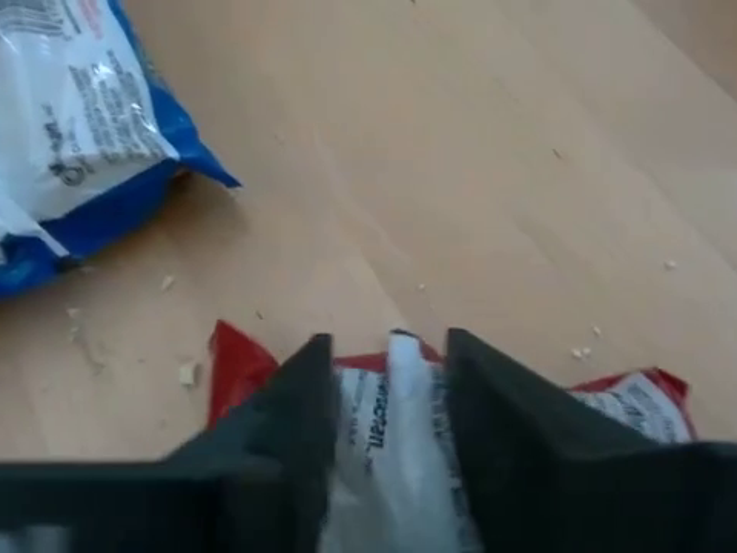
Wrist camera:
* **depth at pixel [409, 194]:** 14.8cm
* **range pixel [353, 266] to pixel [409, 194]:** 2.8cm
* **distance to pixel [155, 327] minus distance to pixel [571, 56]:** -4.4cm
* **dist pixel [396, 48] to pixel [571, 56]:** 5.9cm
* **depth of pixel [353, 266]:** 13.8cm
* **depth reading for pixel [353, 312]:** 13.4cm
